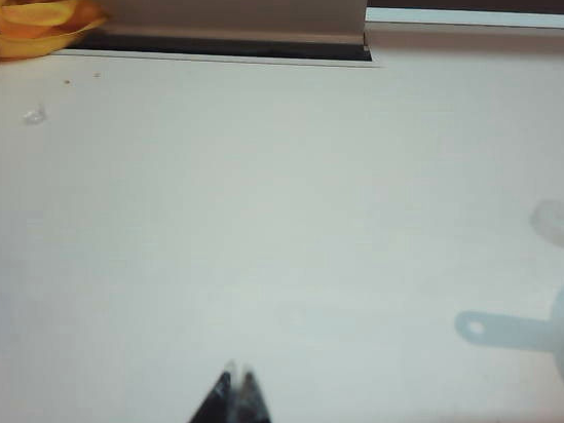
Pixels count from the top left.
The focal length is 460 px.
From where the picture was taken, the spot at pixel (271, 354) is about 23 centimeters away.
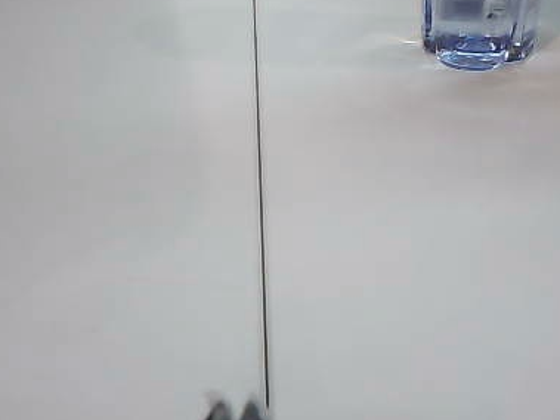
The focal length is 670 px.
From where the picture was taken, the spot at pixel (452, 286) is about 26 centimeters away.
